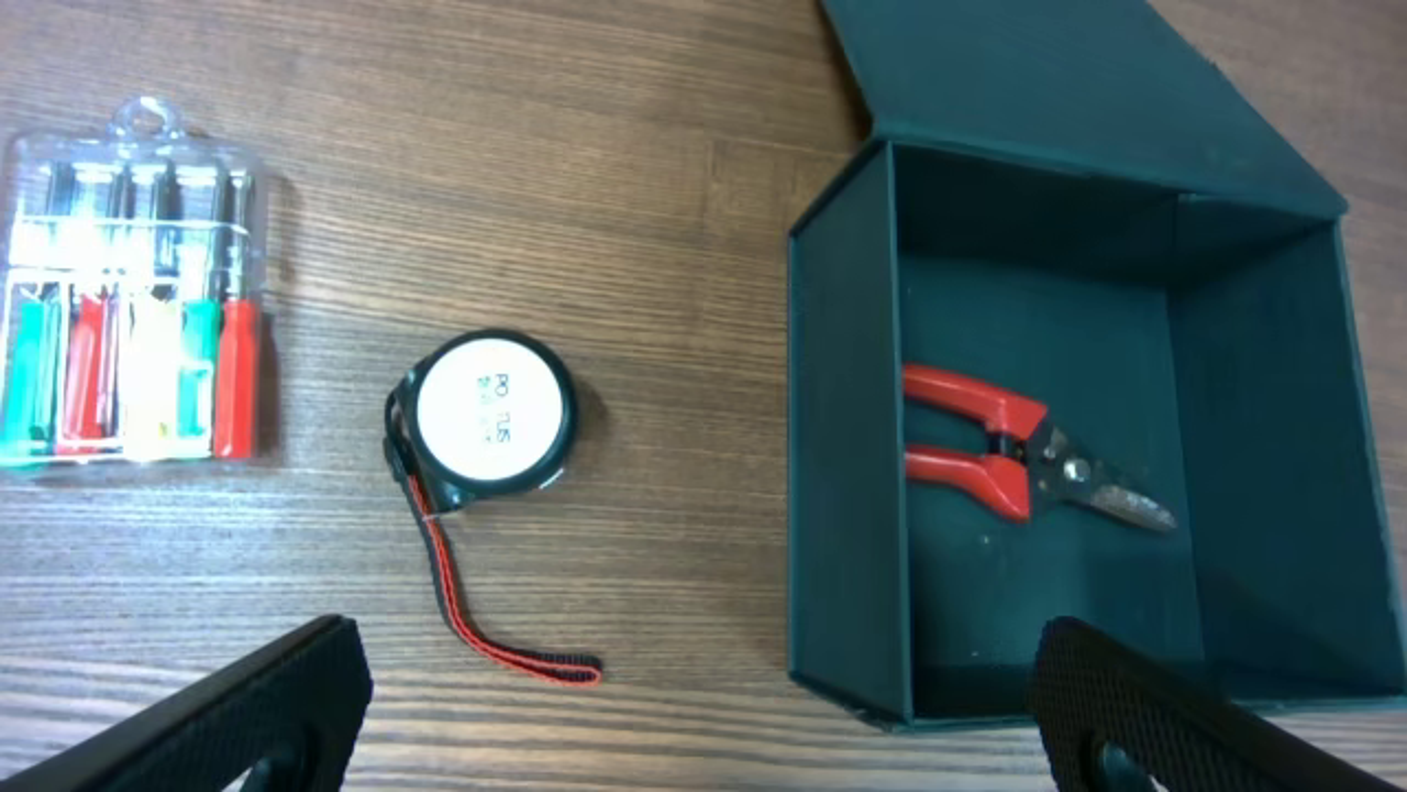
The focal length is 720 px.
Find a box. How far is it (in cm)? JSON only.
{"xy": [1067, 238], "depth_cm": 29.3}
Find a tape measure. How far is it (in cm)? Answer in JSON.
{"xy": [480, 405], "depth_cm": 22.3}
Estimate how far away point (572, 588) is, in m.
0.25
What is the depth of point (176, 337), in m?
0.22
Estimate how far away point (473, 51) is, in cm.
28.3
